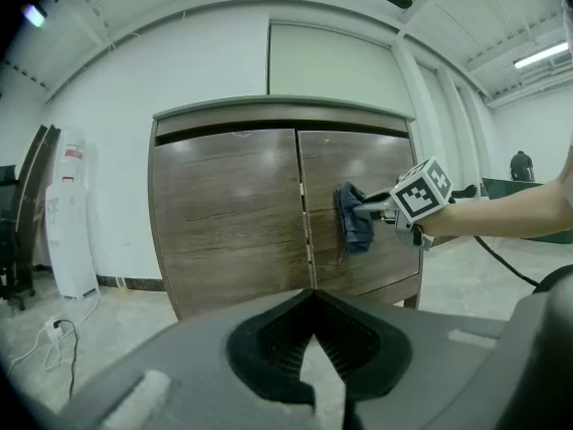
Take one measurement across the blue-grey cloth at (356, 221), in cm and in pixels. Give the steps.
Real size ≈ 16.6 cm
Endpoints: (347, 182), (363, 252)
Apparent size = sqrt((363 - 347)^2 + (252 - 182)^2) = 72 px
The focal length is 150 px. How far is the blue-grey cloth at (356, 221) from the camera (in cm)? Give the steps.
Depth = focal length * real size / apparent size = 150 * 16.6 / 72 = 34.6 cm
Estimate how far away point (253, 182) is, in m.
0.316
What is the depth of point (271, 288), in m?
0.332
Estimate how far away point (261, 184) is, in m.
0.320
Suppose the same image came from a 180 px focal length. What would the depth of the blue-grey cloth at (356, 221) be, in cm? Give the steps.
Depth = focal length * real size / apparent size = 180 * 16.6 / 72 = 41.5 cm
